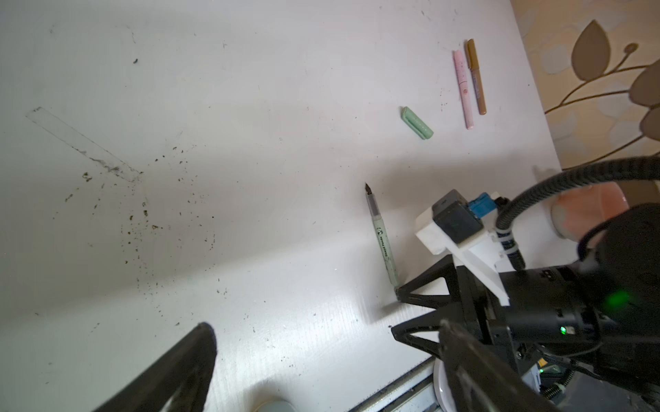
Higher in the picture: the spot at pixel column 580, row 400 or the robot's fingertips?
The robot's fingertips are higher in the picture.
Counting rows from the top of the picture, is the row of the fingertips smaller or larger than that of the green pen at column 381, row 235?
The row number is larger for the fingertips.
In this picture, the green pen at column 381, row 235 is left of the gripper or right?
That's right.
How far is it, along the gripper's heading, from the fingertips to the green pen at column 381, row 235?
Close to 18.6cm.
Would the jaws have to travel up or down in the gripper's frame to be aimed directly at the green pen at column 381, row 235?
Shift down.
